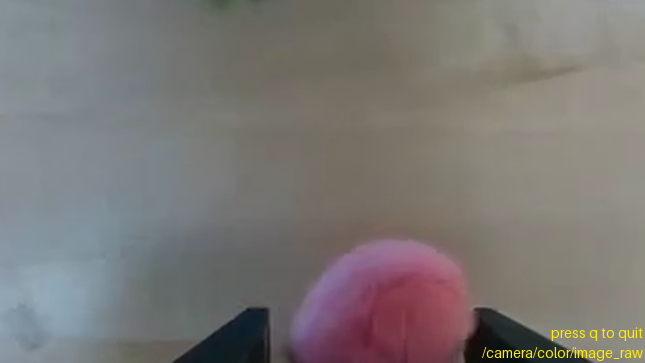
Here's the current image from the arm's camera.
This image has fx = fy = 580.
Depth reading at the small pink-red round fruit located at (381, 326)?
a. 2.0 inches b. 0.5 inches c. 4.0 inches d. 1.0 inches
c.
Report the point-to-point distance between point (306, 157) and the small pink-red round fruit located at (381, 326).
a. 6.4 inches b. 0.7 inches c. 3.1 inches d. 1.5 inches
d.
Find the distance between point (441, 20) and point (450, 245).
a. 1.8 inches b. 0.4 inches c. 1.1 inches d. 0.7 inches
a.
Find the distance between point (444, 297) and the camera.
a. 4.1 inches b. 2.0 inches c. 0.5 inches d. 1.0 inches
a.
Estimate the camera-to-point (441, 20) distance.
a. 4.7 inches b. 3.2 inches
a.
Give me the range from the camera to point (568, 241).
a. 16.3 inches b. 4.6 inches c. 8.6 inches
b.
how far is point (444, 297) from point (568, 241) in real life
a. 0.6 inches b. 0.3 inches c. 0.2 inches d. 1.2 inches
d.
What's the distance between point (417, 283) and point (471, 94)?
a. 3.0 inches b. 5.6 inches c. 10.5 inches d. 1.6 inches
d.
